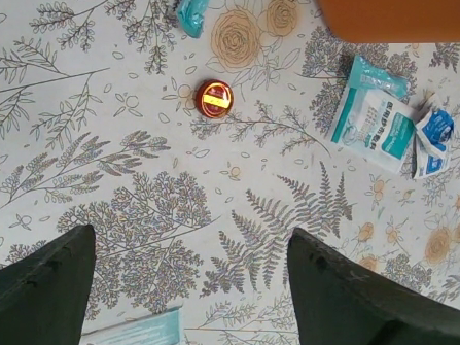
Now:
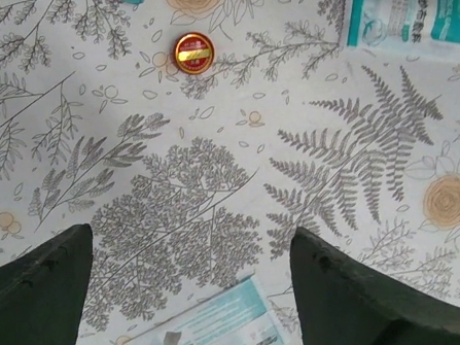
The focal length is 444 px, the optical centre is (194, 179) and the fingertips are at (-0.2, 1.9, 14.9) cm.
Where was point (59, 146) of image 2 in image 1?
[61, 133]
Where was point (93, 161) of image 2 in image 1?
[88, 159]
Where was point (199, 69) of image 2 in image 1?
[214, 115]
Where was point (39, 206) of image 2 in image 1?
[15, 185]
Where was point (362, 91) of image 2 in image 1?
[313, 180]
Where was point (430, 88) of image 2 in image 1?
[353, 195]
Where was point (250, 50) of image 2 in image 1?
[254, 115]
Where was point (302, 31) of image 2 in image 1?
[293, 117]
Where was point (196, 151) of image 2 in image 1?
[179, 183]
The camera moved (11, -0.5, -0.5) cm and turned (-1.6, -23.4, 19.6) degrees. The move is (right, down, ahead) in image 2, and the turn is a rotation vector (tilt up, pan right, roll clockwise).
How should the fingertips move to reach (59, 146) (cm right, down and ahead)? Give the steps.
Match in image 1: (61, 133)
Lens distortion: small
Corrected for the turn = (61, 133) rotated by (1.6, 23.4, -19.6) degrees = (233, 138)
Parallax in x = 233 − 59 = 174 px
Pixels from centre = 233 − 194 = 39 px
Depth = (focal length × move right − pixels from centre × move ahead) ÷ parallax = (444 × 11 − 39 × (-0.5)) ÷ 174 = (4884 − (-19.5)) ÷ 174 = 4903.5 ÷ 174 = 28.2 cm
Right of the camera = (x − centre x) × depth ÷ focal length = (59 − 194) × 28.2 ÷ 444 = -8.6 cm
Down from the camera = (y − centre y) × depth ÷ focal length = (146 − 179) × 28.2 ÷ 444 = -2.1 cm
Offset = (right, down, depth) − fingertips = (-8.6, -2.1, 28.2) − (-0.2, 1.9, 14.9) = (-8.4, -4.0, 13.3) cm
Is that point where the fingertips would close? no
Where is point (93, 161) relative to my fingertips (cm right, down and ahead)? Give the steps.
Match in image 1: (88, 159)
Lens distortion: small
Corrected for the turn = (88, 159) rotated by (1.6, 23.4, -19.6) degrees = (266, 152)
Parallax in x = 266 − 93 = 173 px
Pixels from centre = 266 − 194 = 72 px
Depth = (focal length × move right − pixels from centre × move ahead) ÷ parallax = (444 × 11 − 72 × (-0.5)) ÷ 173 = (4884 − (-36)) ÷ 173 = 4920 ÷ 173 = 28.4 cm
Right of the camera = (x − centre x) × depth ÷ focal length = (93 − 194) × 28.4 ÷ 444 = -6.5 cm
Down from the camera = (y − centre y) × depth ÷ focal length = (161 − 179) × 28.4 ÷ 444 = -1.2 cm
Offset = (right, down, depth) − fingertips = (-6.5, -1.2, 28.4) − (-0.2, 1.9, 14.9) = (-6.3, -3.1, 13.5) cm
Is that point where the fingertips would close? no
